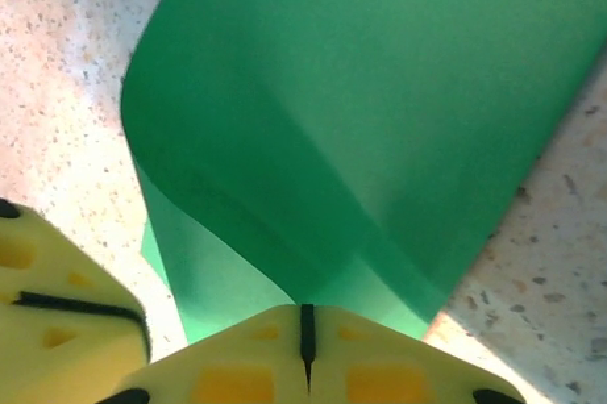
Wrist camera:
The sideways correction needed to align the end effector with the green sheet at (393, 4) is 0.6 inches right.
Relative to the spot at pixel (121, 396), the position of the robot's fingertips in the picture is higher.
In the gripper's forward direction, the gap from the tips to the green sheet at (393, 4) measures 1.0 inches.
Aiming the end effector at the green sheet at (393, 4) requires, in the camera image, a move up.
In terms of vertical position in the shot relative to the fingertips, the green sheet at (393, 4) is further up.
